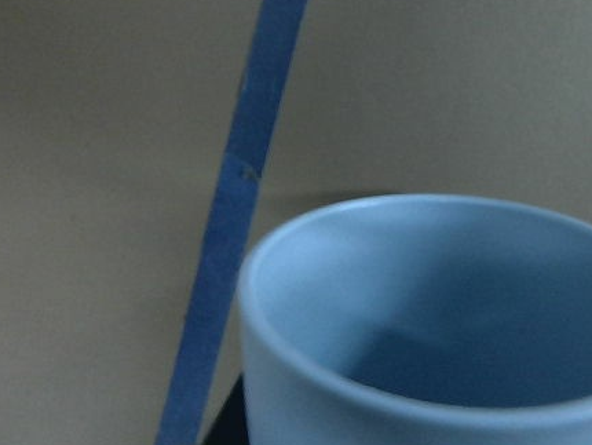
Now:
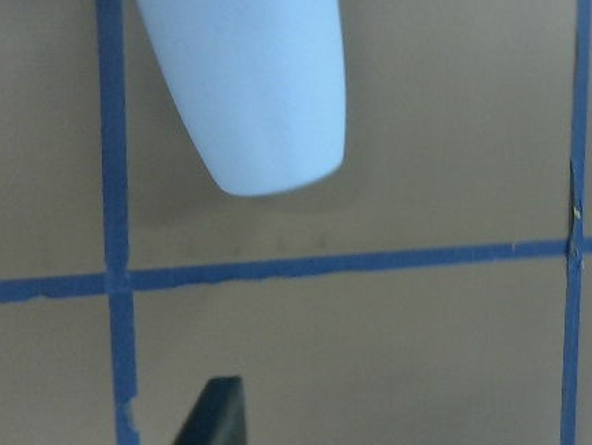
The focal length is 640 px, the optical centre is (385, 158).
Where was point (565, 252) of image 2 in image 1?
out of view
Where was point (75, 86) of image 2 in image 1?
[135, 359]
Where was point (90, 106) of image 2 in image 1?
[150, 393]
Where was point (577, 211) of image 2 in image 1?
out of view
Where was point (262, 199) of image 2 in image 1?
out of view
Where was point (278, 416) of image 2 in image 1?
out of view
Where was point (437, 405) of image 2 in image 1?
out of view
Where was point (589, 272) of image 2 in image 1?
out of view
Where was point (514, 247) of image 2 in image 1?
out of view
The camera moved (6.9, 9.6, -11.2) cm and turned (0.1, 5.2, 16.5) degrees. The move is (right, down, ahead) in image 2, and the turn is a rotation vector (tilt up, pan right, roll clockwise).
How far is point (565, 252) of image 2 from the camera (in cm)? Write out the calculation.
Same point in image 1: out of view, so can't triangulate
Depth ≈ 36.1 cm
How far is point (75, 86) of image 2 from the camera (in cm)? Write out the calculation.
Same point in image 1: (135, 359)
Lens distortion: small
Without the rotation = (135, 359) rotated by (-0.1, -5.2, -16.5) degrees = (137, 441)
Shift in y = 441 − 86 = 355 px
Pixels from centre = 441 − 158 = 283 px
Depth = (focal length × move down − pixels from centre × move ahead) ÷ shift = (640 × 9.6 − 283 × (-11.2)) ÷ 355 = (6144 − (-3169.6)) ÷ 355 = 9313.6 ÷ 355 = 26.2 cm
